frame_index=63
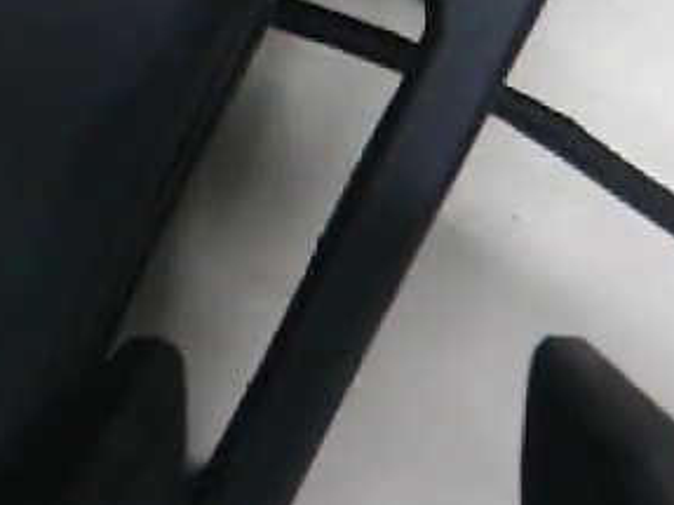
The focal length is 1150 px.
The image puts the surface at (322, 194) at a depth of 20.8 centimeters.
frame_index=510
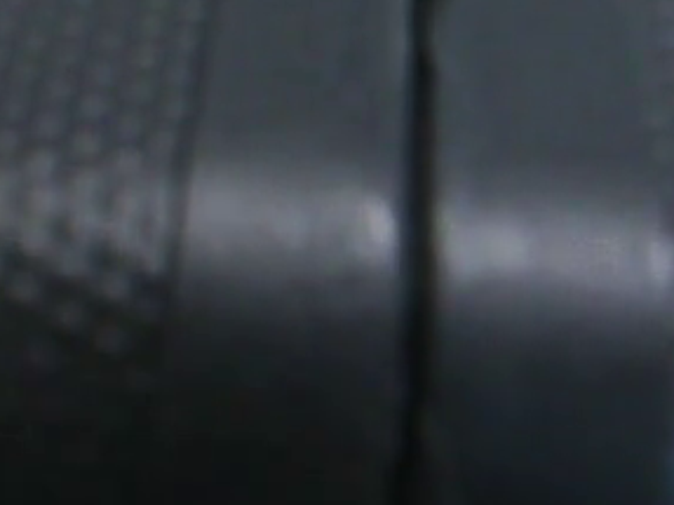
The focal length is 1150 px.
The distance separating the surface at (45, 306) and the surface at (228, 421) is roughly 1.0 centimeters.
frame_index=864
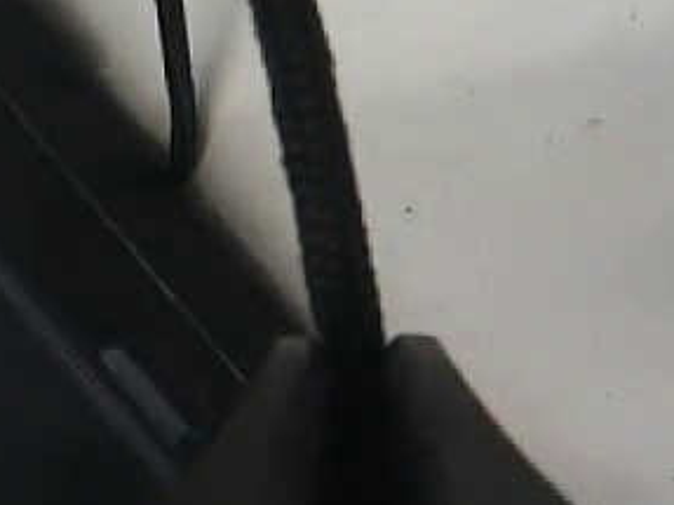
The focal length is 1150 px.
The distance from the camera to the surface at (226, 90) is 26.6 centimeters.
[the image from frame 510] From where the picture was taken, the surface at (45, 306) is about 5.3 centimeters away.
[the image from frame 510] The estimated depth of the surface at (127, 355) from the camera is 5.4 centimeters.
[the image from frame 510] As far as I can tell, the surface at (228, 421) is 5.4 centimeters from the camera.
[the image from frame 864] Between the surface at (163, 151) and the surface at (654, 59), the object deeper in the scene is the surface at (163, 151).
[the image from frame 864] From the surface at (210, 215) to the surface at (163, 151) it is 1.9 centimeters.
